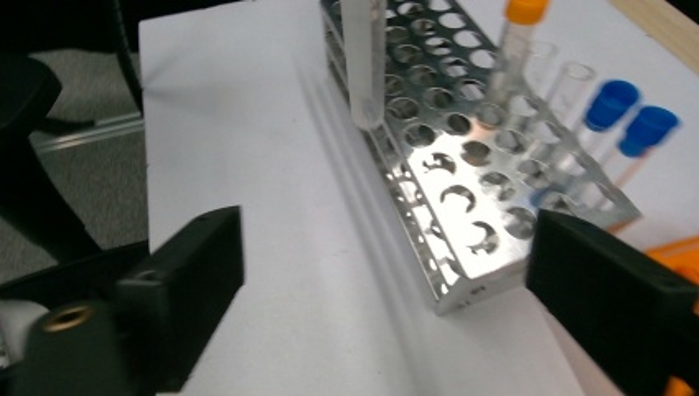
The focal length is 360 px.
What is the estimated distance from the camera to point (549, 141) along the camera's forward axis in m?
0.207

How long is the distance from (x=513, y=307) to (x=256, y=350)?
167 millimetres

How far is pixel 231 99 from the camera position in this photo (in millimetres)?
334

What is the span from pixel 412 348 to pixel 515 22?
7.77 inches

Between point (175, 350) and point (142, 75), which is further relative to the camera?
point (142, 75)

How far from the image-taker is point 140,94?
0.340 m

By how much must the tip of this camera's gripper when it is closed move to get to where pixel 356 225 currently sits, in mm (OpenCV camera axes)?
(-3, 14, 153)

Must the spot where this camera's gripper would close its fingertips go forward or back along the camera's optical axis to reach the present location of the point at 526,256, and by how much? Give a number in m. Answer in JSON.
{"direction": "forward", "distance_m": 0.061}

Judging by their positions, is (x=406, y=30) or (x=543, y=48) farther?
(x=406, y=30)

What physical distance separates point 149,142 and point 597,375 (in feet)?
1.211

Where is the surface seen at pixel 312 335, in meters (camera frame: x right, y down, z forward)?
(-0.023, 0.087, 0.227)

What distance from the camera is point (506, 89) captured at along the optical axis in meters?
0.227

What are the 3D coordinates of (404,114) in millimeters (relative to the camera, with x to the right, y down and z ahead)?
(35, -52, 224)

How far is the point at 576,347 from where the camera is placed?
219mm

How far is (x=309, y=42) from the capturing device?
1.221 feet

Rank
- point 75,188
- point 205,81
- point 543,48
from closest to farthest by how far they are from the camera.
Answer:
point 543,48, point 205,81, point 75,188

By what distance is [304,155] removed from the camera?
29.9cm

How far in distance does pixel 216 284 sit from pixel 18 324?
362mm

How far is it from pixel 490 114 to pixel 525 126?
21 millimetres

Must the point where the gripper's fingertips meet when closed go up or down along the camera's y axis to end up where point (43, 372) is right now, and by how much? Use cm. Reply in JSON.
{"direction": "down", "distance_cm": 1.6}

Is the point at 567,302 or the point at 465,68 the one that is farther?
the point at 465,68

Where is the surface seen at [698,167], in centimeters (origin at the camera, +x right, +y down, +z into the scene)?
(27.8, -2.4, 28.4)

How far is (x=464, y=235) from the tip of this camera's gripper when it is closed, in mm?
83

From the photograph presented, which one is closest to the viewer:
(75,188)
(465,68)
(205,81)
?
(465,68)

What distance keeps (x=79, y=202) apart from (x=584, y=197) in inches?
49.35

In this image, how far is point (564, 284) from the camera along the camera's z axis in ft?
0.267

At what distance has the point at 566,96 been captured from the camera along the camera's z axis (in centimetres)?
18.8
